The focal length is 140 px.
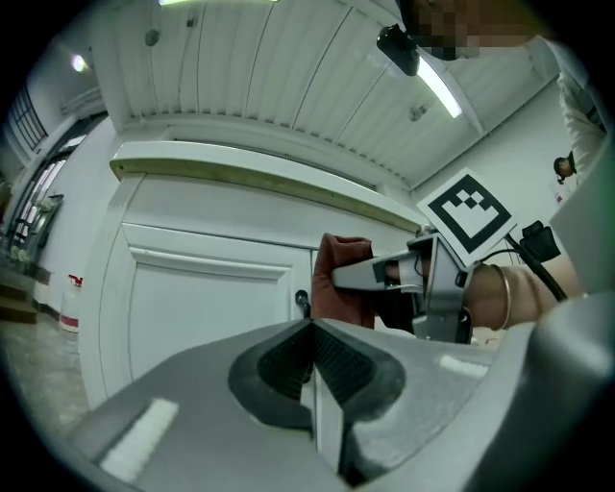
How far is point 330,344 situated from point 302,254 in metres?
0.144

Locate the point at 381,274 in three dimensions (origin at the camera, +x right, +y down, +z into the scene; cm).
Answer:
(7.0, 2.6, 12.9)

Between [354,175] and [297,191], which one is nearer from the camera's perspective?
[297,191]

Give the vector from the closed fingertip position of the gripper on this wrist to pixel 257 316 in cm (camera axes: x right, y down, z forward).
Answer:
(-7.2, 3.4, 5.5)

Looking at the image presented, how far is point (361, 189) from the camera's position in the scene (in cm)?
28.2

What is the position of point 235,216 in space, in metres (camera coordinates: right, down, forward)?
(-0.103, -0.043, 0.191)

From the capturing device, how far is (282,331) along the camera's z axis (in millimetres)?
87

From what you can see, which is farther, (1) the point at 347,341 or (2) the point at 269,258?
(2) the point at 269,258

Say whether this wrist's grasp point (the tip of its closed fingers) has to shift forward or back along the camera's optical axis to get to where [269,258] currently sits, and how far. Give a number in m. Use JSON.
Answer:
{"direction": "forward", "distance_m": 0.083}

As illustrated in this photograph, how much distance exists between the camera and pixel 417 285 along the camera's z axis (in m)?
0.109

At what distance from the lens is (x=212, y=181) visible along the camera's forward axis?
0.633 feet

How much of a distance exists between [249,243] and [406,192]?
11.627 ft

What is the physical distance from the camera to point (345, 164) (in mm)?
2166

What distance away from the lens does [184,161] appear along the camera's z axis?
6.13 inches

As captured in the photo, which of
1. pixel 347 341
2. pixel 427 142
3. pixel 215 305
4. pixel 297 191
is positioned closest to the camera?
pixel 347 341

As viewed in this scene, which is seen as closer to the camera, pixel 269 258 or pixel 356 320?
pixel 356 320

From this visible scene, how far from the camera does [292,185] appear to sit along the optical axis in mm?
226

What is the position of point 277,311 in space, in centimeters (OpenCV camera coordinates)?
(-4.0, 8.5, 17.7)

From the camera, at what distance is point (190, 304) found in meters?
0.137

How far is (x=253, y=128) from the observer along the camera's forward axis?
158.2 cm

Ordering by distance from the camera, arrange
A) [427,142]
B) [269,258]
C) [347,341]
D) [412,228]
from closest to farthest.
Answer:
[347,341]
[269,258]
[412,228]
[427,142]

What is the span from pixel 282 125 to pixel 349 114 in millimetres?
983

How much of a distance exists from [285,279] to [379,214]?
251 mm

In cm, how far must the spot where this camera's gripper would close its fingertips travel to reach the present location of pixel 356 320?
8.6

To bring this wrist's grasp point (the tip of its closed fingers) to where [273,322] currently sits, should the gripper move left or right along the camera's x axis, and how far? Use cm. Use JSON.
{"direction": "left", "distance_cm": 5.3}

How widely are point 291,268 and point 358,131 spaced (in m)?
2.543

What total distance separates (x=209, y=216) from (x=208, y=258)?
0.194 feet
